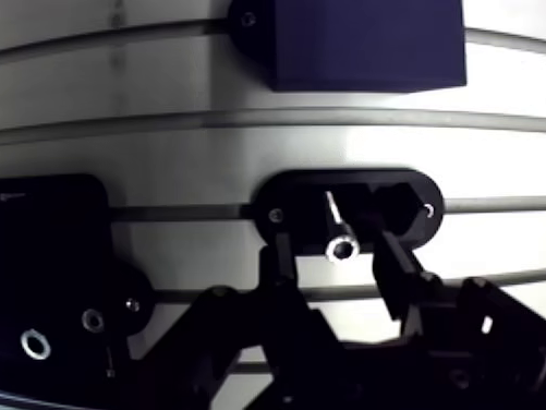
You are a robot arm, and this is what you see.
> camera to the point at [0, 63] distance pls
a: 20.5 cm b: 12.2 cm
a
> From the camera, how far is the dark blue block at [368, 45]?
a: 14.2 cm b: 31.1 cm c: 67.9 cm
a
> Guess how far the point at [410, 99] is from the lens.
a: 82.7 cm b: 42.1 cm c: 21.4 cm
c
> How far is the black oval holder at [292, 194] to the slotted table at [521, 153]?
a: 28.4 cm b: 7.4 cm c: 14.5 cm d: 55.8 cm
c
